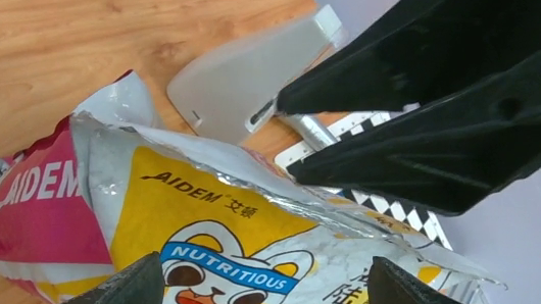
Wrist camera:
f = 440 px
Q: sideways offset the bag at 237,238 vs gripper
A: Left: 1.6 cm
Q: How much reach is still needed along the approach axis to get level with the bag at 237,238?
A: Approx. 5.6 cm
